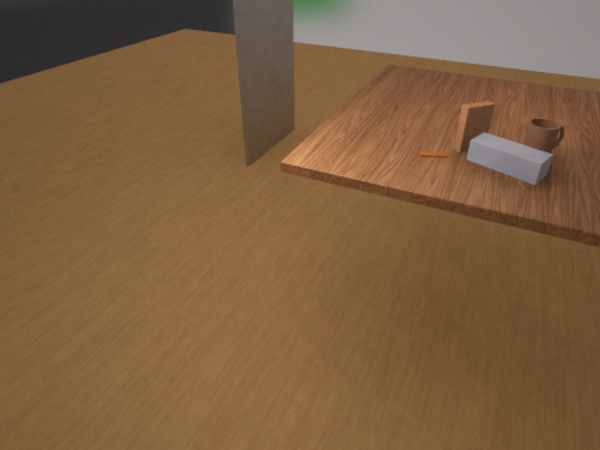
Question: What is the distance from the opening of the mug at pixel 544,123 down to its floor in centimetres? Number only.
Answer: 9.2

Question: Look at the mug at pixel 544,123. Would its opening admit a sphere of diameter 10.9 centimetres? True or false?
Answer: False.

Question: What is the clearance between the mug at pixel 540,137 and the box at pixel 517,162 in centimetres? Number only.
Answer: 3.0

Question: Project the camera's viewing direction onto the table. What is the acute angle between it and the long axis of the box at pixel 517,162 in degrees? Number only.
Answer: 43

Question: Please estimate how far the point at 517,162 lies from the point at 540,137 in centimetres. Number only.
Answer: 10.6

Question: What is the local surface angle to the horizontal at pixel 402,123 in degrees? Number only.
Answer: 0

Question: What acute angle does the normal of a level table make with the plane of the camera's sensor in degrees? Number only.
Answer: 36

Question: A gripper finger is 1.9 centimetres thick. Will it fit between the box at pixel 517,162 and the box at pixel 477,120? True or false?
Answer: False.

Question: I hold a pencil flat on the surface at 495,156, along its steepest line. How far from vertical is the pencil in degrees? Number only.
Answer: 1

